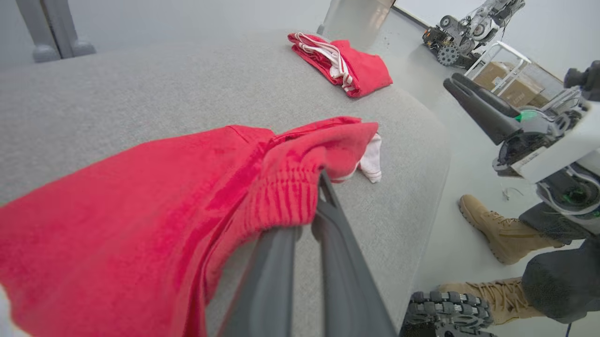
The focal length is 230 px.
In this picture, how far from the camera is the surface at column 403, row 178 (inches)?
13.5 in
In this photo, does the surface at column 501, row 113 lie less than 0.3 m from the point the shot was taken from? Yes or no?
yes
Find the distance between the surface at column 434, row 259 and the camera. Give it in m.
0.710 m
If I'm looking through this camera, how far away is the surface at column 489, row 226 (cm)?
82.1 cm
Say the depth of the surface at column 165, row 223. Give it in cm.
17.0 cm
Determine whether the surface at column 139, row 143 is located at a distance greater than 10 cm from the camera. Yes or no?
yes
